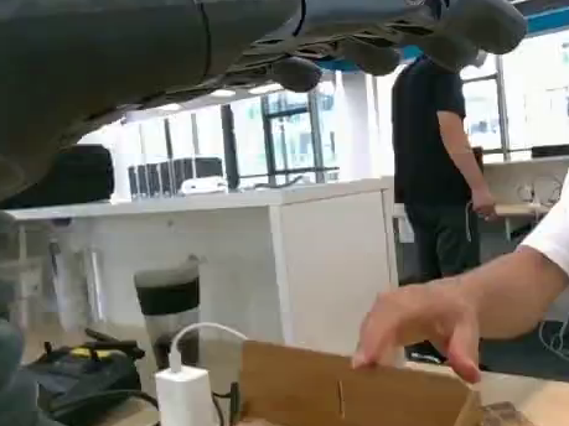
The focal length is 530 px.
Give me the range from the camera to the box at column 345, row 404. In centimetres, please. Reply in plain English.
The depth is 34.2 cm.
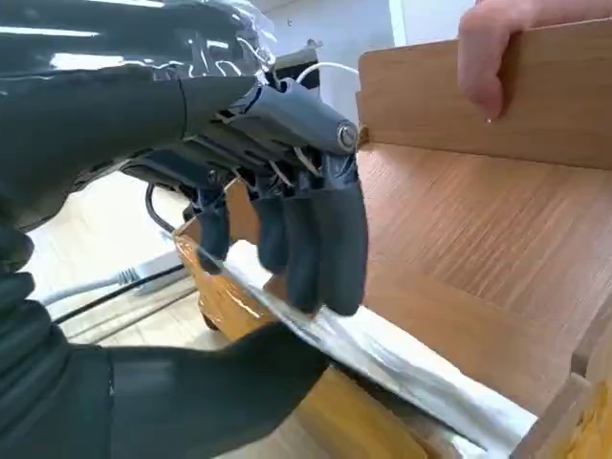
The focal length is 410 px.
Give me the range from the camera to the point at column 205, row 335. In centimetres, please. Reply in plain English.
The depth is 25.5 cm.
